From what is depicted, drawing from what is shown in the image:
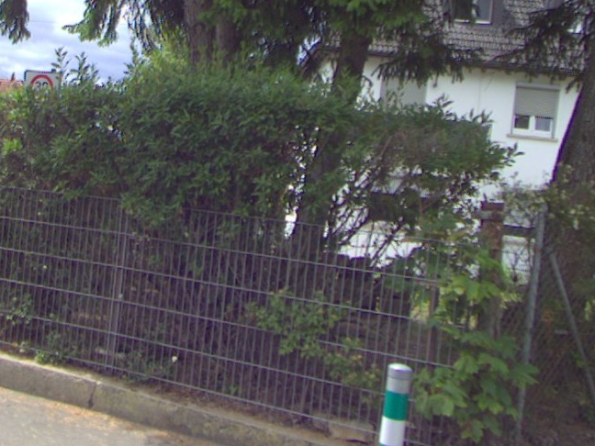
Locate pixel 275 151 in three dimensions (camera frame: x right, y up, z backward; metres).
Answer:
(-0.14, 0.38, -5.14)

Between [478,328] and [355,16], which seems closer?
[478,328]

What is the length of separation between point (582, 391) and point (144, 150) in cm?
283

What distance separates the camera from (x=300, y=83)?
17.0 ft

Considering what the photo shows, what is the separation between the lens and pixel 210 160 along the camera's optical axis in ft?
17.2

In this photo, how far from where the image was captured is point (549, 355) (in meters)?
5.50

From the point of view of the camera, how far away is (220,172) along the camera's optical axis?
523 cm

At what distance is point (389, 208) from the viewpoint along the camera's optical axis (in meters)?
5.29

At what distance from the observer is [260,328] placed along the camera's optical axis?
5319 millimetres

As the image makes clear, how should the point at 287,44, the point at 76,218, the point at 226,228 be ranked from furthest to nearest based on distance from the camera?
the point at 287,44 → the point at 76,218 → the point at 226,228

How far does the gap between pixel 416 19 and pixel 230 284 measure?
191 cm

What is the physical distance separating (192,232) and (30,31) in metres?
4.66

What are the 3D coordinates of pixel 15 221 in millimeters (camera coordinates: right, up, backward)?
(-1891, 3, -5905)

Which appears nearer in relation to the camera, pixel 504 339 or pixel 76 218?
pixel 504 339

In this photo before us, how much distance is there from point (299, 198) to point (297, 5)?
152 cm

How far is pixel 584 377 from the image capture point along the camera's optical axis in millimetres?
5614

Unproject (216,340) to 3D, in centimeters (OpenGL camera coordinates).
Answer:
(-54, -74, -597)

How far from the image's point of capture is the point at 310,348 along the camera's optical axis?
507 cm

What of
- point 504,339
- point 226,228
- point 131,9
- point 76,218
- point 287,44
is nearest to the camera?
point 504,339

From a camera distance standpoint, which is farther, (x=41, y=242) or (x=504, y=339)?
(x=41, y=242)

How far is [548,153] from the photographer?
28.0 metres

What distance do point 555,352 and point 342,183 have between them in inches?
60.0

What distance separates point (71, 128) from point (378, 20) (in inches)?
79.2
